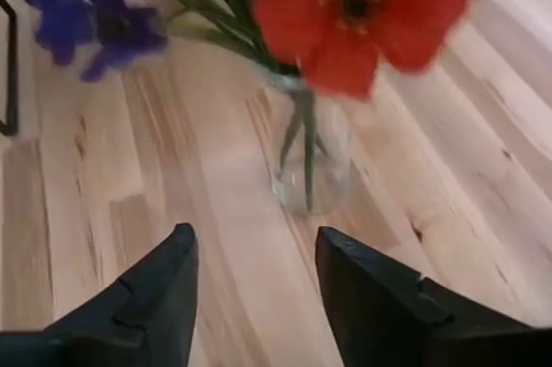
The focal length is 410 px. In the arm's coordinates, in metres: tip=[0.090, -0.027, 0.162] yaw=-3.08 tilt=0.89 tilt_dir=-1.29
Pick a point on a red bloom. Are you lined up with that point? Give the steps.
Red bloom: pixel (369, 12)
Spot straight below the gripper: (314, 330)
Gap right in the picture ~ 0.029 m
Gap up in the picture ~ 0.026 m
Picture right, in the arm's axes = (cos(yaw), sin(yaw)) = (cos(-3.08), sin(-3.08)) = (-0.998, -0.062)
Picture up, in the arm's axes = (-sin(yaw), cos(yaw)) = (0.062, -0.998)
Move = gap right * picture right + gap up * picture up = 0.029 * (-0.998, -0.062) + 0.026 * (0.062, -0.998) = (-0.027, -0.028) m
Target = tip + move = (0.090, -0.027) + (-0.027, -0.028) = (0.063, -0.055) m
Distance to move = sqrt((-0.027)**2 + (-0.028)**2) = 0.039 m
Lined up (within 0.02 m)? 0.039 >= 0.02, so no
